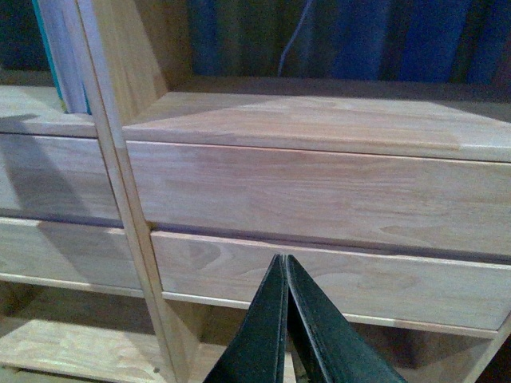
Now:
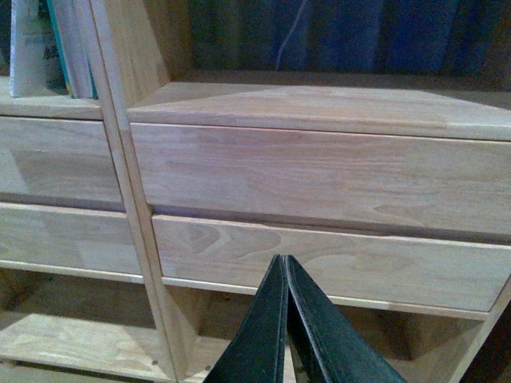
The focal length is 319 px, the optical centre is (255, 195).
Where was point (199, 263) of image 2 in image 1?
[199, 279]
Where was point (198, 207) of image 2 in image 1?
[198, 225]
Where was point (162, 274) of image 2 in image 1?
[162, 289]
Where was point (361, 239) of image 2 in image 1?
[366, 259]
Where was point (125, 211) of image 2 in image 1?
[123, 227]
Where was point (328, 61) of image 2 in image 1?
[332, 66]
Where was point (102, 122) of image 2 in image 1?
[97, 140]
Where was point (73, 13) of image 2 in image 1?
[64, 28]
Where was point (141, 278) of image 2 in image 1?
[141, 292]
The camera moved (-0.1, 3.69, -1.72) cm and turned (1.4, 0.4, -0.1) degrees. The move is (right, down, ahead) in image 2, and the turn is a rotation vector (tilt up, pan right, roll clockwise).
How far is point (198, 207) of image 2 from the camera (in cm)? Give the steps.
Same point in image 1: (198, 225)
Lens distortion: small
Without the rotation = (198, 225) rotated by (-1.4, -0.4, 0.1) degrees = (195, 233)
Disparity in y = 233 - 207 = 26 px
Pixels from centre = 233 - 195 = 38 px
Depth = (focal length × move down - pixels from centre × move ahead) / disparity = (319 × 3.69 - 38 × (-1.72)) / 26 = (1177.11 - (-65.36)) / 26 = 1242.47 / 26 = 47.8 cm
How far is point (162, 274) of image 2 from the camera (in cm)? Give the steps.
Same point in image 1: (162, 289)
Lens distortion: small
Without the rotation = (162, 289) rotated by (-1.4, -0.4, 0.1) degrees = (159, 298)
Disparity in y = 298 - 274 = 24 px
Pixels from centre = 298 - 195 = 103 px
Depth = (focal length × move down - pixels from centre × move ahead) / disparity = (319 × 3.69 - 103 × (-1.72)) / 24 = (1177.11 - (-177.16)) / 24 = 1354.27 / 24 = 56.4 cm
